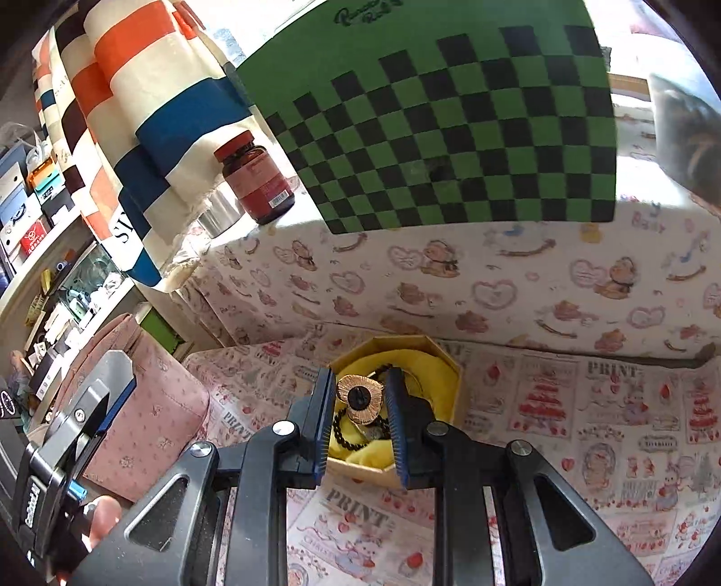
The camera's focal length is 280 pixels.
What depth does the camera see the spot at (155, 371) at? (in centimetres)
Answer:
Roughly 27.4 centimetres
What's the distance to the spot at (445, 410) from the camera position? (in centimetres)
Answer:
Roughly 17.7 centimetres
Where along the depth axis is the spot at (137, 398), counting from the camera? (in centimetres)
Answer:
Roughly 23.7 centimetres
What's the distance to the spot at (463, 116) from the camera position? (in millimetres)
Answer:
Roughly 90 millimetres
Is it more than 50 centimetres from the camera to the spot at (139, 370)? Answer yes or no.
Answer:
No
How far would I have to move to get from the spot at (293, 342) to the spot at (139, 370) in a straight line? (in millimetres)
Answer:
Roughly 219 millimetres
